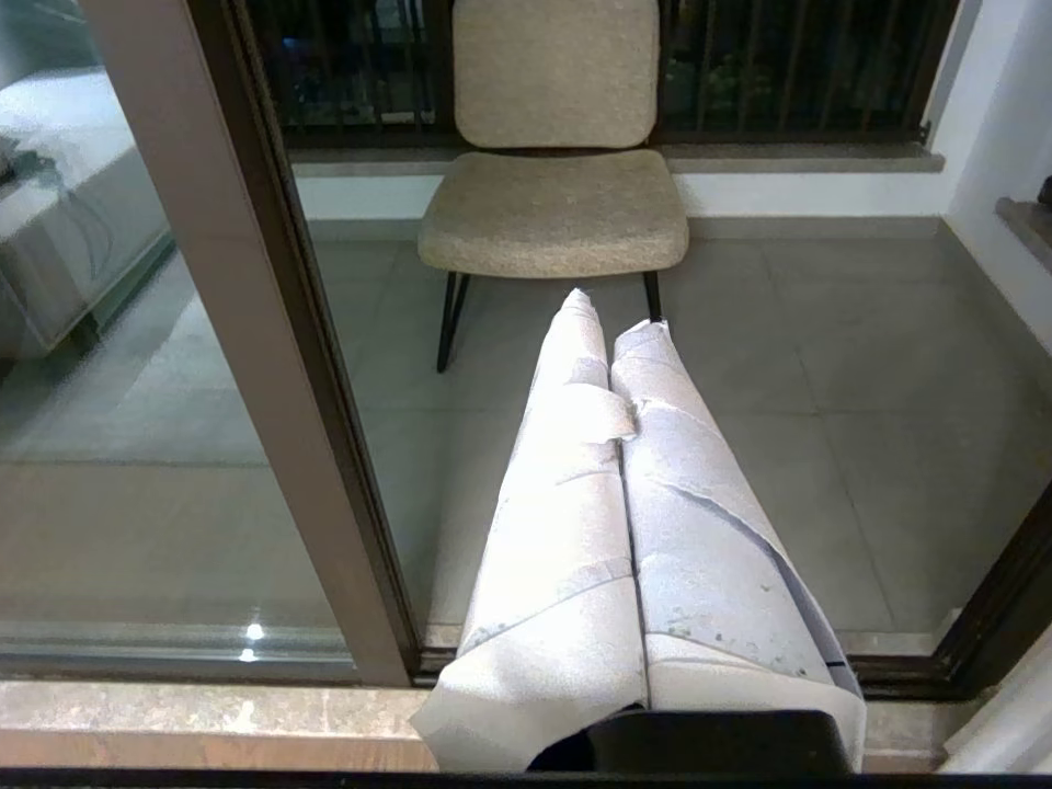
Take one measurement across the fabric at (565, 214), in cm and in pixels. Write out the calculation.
True size ≈ 61.2 cm
Opposite edges: (424, 217), (684, 212)
Apparent size = √((684 - 424)² + (217 - 212)²) = 260 px
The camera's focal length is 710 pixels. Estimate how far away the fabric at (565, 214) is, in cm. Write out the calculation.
Distance from the camera = focal length × true size / apparent size = 710 × 61.2 / 260 = 167.1 cm
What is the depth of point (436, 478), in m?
1.62
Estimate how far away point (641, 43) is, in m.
1.81
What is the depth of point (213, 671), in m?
1.22
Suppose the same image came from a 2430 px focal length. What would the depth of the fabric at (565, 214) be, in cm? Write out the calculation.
Distance from the camera = focal length × true size / apparent size = 2430 × 61.2 / 260 = 572.0 cm
